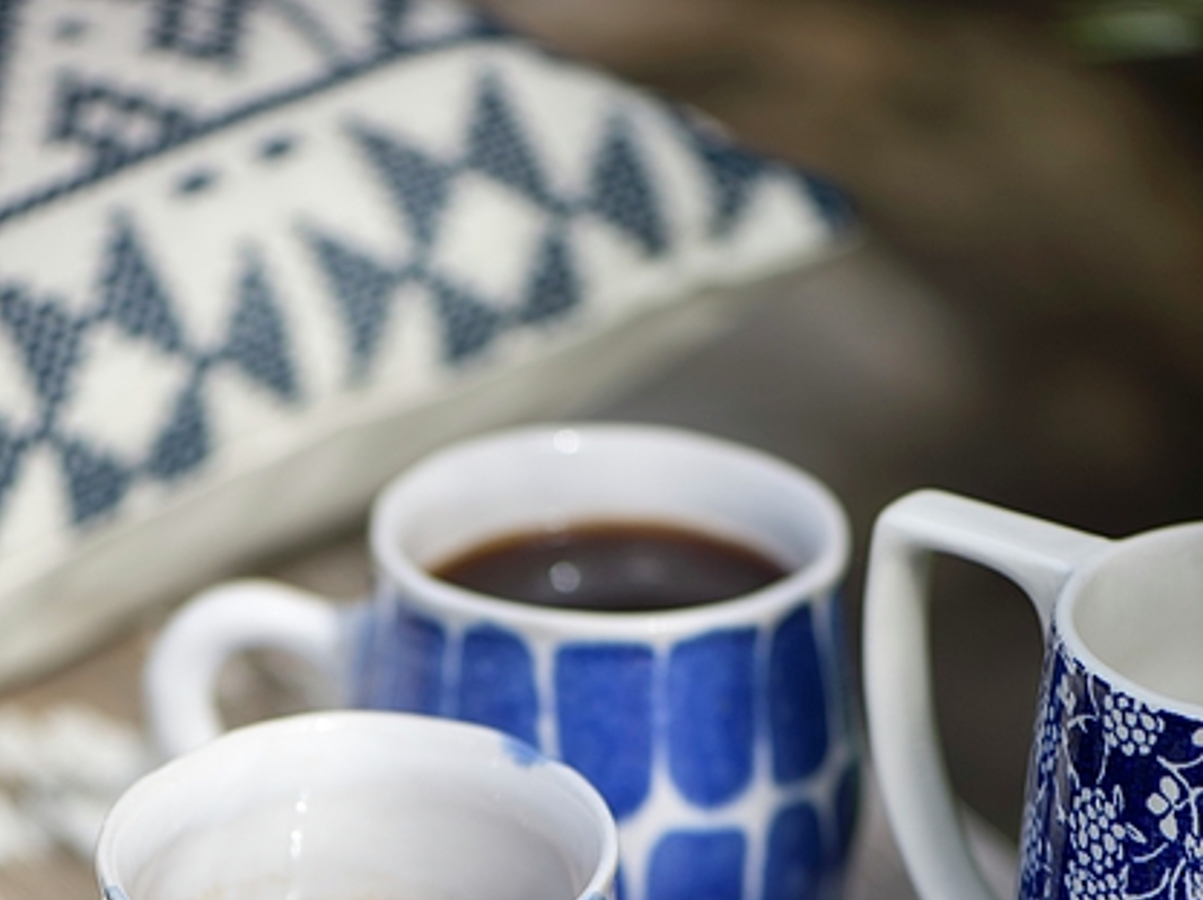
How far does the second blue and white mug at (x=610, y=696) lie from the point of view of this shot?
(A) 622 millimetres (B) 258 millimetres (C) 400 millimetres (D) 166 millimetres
A
